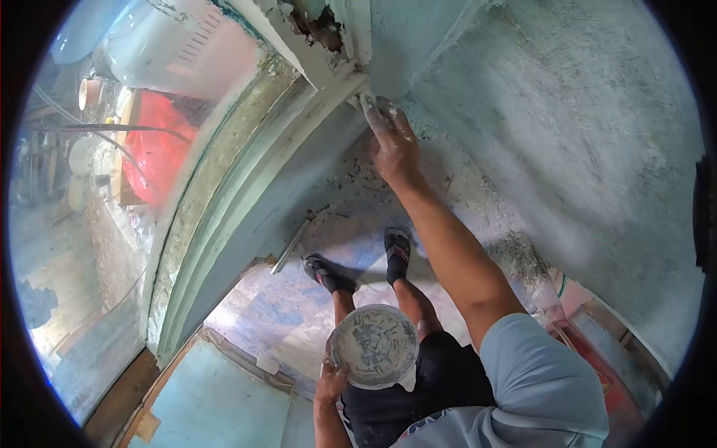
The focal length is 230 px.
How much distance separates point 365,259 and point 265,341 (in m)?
0.864

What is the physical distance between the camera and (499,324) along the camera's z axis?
0.219 metres

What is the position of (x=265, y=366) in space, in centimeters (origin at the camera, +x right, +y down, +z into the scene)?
(-62.7, 100.4, 116.8)

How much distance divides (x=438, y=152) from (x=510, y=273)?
761mm

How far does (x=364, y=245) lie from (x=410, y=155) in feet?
2.398

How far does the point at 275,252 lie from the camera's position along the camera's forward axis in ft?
3.449

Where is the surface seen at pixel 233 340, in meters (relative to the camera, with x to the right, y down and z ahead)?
(-0.853, 0.846, 1.190)

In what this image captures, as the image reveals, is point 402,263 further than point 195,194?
Yes

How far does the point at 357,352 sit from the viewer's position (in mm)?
475

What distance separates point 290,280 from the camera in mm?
1084

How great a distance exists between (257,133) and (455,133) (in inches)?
32.18

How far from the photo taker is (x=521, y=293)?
3.473ft

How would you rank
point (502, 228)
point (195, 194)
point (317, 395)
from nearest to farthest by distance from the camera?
point (195, 194)
point (317, 395)
point (502, 228)

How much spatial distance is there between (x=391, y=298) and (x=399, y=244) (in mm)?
312

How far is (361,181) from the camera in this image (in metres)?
0.948

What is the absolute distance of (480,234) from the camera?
3.250 feet

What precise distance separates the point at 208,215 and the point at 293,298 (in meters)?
0.963

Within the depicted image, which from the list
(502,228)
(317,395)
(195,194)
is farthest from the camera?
(502,228)

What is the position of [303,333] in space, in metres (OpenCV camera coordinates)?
(-0.334, 0.686, 1.162)

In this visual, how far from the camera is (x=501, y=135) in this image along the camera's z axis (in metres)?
0.518

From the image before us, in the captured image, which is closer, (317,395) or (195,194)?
(195,194)

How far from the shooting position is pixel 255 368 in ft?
3.749

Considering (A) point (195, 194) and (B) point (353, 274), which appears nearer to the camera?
(A) point (195, 194)
